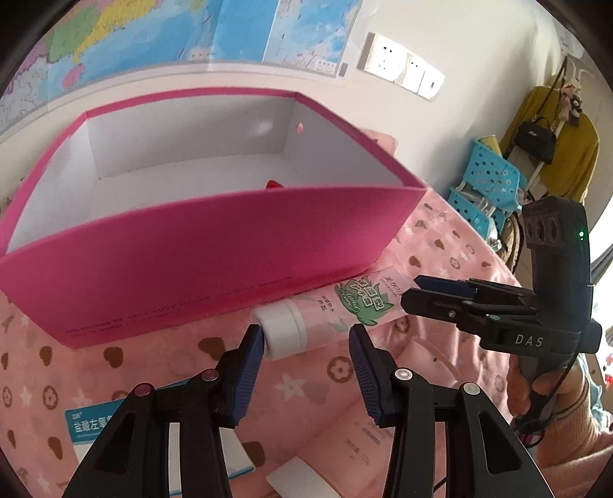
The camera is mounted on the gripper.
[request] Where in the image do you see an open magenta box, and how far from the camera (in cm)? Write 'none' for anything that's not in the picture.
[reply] (215, 244), 10.6cm
